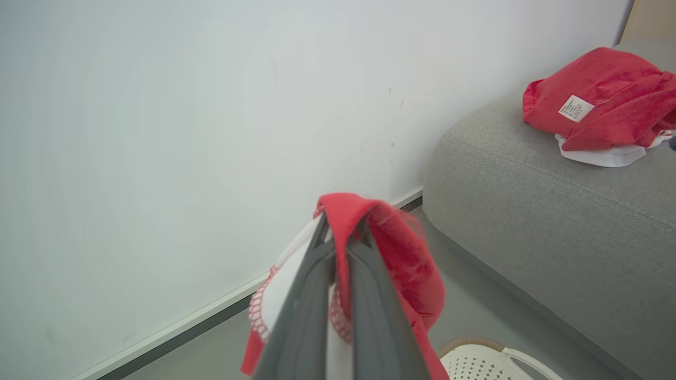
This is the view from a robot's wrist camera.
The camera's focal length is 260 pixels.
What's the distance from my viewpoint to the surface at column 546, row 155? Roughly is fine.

That's 15 in.

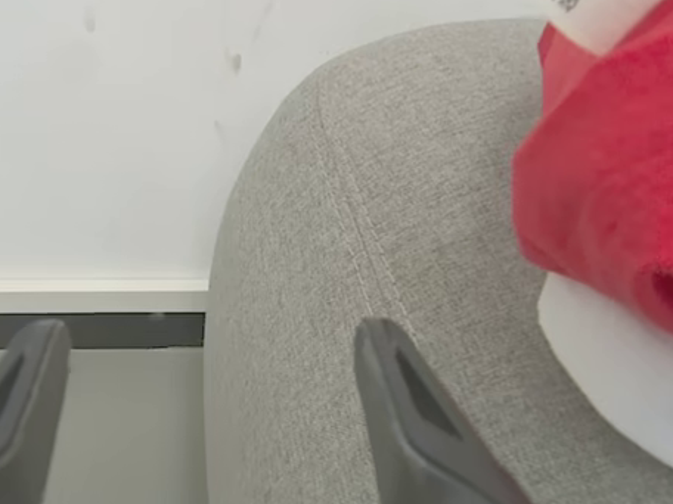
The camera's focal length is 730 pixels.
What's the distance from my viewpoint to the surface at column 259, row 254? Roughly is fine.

That's 11 in.

